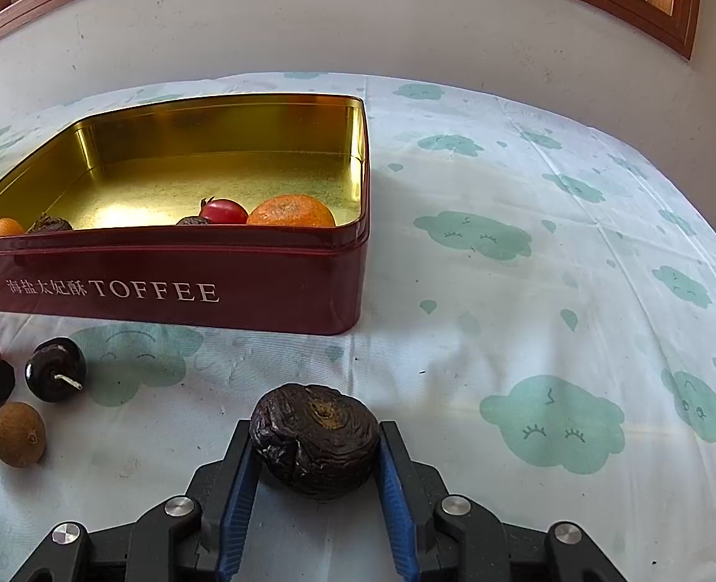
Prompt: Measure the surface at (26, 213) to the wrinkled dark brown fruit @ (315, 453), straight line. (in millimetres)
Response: about 265 mm

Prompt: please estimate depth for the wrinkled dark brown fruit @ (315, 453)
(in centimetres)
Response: about 9.7 cm

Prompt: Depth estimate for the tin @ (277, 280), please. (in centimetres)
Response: about 13.7 cm

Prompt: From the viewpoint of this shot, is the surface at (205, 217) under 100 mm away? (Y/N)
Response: N

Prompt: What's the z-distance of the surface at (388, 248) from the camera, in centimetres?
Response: about 20.2 cm

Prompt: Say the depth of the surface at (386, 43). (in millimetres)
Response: about 549 mm

